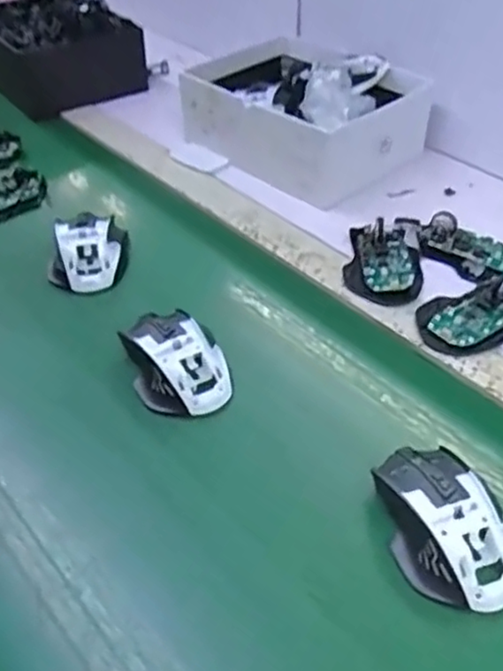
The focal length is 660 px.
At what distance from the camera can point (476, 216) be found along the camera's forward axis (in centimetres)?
71.4

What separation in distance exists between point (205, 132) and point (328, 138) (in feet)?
0.566

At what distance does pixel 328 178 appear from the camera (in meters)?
0.725

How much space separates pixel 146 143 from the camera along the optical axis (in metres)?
0.836

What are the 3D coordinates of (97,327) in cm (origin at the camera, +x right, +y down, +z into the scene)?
(-13.6, -0.6, 58.8)

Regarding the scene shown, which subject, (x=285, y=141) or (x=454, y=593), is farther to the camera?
(x=285, y=141)

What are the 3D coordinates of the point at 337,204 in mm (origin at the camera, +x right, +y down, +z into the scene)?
(96, -146, 748)

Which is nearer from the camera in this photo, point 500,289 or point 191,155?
point 500,289

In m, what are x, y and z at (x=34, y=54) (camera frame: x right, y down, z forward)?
(-0.279, -0.359, 0.869)

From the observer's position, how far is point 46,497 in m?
0.457

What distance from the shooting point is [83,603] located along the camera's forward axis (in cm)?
39.5

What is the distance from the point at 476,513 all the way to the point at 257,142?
1.692ft

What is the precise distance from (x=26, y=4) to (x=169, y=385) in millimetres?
770

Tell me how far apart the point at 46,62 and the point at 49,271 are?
15.31 inches

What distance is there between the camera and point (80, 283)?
24.62 inches

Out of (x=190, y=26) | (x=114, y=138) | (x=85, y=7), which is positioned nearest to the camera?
(x=114, y=138)

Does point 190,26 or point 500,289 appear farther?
point 190,26

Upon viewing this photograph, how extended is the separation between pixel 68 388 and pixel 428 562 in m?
0.300

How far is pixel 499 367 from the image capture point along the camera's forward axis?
0.543 meters

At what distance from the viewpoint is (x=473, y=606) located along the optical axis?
1.262 ft

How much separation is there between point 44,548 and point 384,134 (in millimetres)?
554

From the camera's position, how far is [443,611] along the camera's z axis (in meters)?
0.397

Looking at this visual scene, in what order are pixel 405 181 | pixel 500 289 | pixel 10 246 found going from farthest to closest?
pixel 405 181 > pixel 10 246 > pixel 500 289
